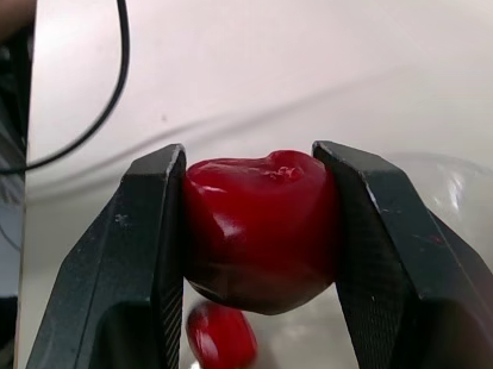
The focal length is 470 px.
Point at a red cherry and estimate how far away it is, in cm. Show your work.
Position in the image: (262, 216)
Endpoints: (260, 159), (263, 313)
Size in pixels = √((263 - 260)² + (313 - 159)²) = 154 px
Real size ≈ 2.7 cm
Depth = focal length × real size / size in pixels = 470 × 2.7 / 154 = 8.2 cm
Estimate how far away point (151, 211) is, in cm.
6.9
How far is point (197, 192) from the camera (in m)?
0.080
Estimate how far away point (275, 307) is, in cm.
8.1
